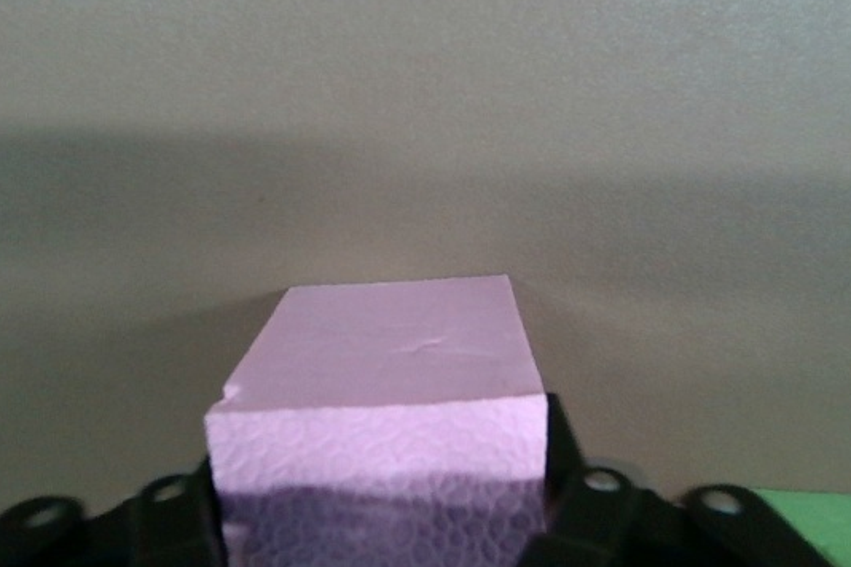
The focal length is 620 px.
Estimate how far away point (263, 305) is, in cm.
17.3
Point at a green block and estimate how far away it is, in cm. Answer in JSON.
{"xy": [848, 532], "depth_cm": 17.2}
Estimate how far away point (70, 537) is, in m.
0.100
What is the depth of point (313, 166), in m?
0.165
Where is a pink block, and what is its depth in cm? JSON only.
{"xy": [386, 389], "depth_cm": 11.5}
